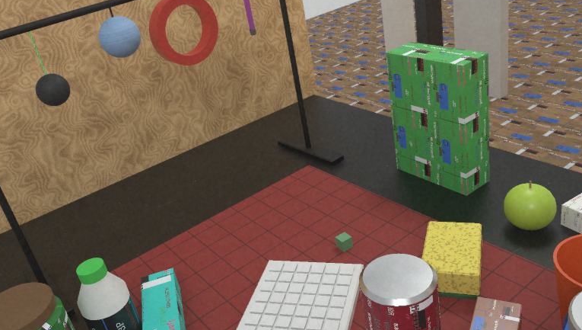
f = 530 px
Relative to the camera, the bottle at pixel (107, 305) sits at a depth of 58 centimetres.
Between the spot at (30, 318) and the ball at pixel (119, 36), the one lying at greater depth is the ball at pixel (119, 36).
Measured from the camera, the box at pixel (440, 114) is 78 centimetres away.
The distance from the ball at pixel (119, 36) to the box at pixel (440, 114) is 47 centimetres.
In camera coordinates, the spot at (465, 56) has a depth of 74 centimetres.
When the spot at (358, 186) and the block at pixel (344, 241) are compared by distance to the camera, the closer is the block at pixel (344, 241).
